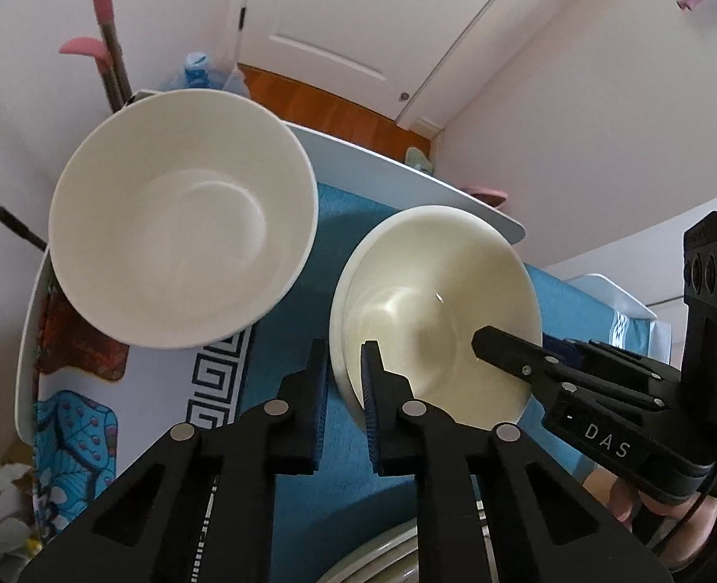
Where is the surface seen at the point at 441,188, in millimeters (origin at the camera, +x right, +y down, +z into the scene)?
(52, -63, 178)

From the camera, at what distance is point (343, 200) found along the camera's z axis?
181 mm

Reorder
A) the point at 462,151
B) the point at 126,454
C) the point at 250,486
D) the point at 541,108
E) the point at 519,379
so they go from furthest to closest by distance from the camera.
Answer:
the point at 462,151, the point at 541,108, the point at 519,379, the point at 126,454, the point at 250,486

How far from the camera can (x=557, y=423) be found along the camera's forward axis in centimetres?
10.7

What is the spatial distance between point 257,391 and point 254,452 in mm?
86

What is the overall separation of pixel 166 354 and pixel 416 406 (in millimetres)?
119

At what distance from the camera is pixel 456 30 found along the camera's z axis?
0.76 metres

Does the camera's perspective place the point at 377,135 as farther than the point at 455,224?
Yes

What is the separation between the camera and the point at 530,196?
2.128ft

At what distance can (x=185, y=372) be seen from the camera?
0.425ft

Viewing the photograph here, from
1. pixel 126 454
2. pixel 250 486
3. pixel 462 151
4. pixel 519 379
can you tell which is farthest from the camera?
pixel 462 151

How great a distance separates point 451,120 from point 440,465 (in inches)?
58.45

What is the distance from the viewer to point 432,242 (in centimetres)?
15.8

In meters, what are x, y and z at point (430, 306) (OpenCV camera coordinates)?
(0.043, 0.009, 0.180)

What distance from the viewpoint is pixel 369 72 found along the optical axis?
1.06m

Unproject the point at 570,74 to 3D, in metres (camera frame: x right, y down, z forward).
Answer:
(0.578, -0.568, 0.513)

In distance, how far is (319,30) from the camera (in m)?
0.88

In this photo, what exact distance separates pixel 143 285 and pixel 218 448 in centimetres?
9.8

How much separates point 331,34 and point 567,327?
1265mm

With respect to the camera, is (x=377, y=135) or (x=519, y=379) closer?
(x=519, y=379)

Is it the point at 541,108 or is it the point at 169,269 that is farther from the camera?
the point at 541,108

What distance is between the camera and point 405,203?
192 millimetres

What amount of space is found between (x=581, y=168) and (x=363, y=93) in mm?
1051
